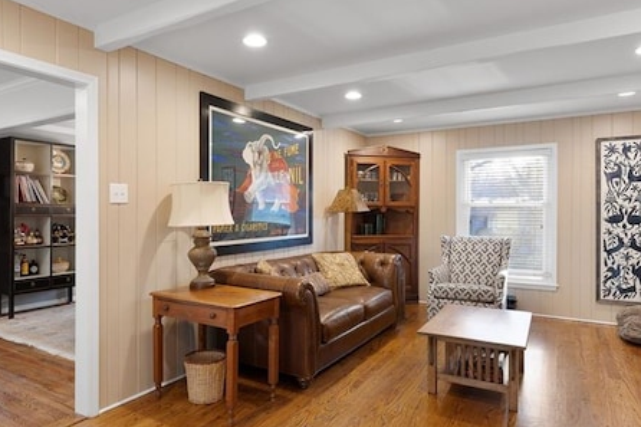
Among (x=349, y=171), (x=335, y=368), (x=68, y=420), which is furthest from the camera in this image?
(x=349, y=171)

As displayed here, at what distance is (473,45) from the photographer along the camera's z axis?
2.96 meters

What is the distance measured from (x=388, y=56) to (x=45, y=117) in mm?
2865

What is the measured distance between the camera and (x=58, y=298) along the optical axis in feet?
19.4

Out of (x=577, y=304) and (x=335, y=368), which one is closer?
(x=335, y=368)

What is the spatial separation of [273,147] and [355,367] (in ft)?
7.03

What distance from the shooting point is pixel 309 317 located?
3111mm

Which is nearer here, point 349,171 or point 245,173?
point 245,173

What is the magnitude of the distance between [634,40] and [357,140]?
11.6ft

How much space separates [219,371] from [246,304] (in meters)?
0.58

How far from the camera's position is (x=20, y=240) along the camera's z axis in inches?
207

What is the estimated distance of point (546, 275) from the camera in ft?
17.6

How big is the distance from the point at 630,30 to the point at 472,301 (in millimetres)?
2754

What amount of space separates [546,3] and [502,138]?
127 inches

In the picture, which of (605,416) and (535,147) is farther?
(535,147)

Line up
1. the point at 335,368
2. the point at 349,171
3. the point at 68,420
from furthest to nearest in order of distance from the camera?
the point at 349,171 > the point at 335,368 > the point at 68,420

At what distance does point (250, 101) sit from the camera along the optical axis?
157 inches

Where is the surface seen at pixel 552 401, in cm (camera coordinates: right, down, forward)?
(150, 123, 297)

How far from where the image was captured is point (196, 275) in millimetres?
3495

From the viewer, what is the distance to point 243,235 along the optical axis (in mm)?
3934

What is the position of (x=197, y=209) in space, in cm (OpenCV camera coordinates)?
(-81, -3, 291)

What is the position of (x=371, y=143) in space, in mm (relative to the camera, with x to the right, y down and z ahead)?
(708, -992, 6354)

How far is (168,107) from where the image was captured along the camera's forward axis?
10.5 feet
